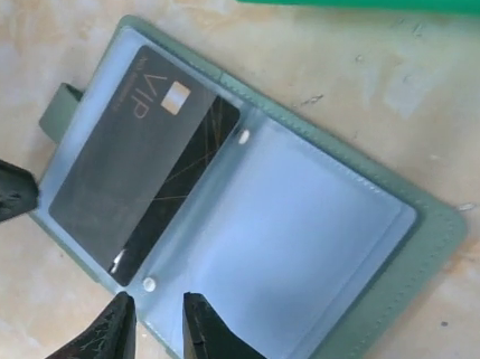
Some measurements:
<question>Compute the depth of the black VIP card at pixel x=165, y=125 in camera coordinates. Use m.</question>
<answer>Roughly 0.190 m from the viewpoint.</answer>
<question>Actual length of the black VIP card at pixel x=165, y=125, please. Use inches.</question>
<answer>It comes to about 3.3 in.</answer>
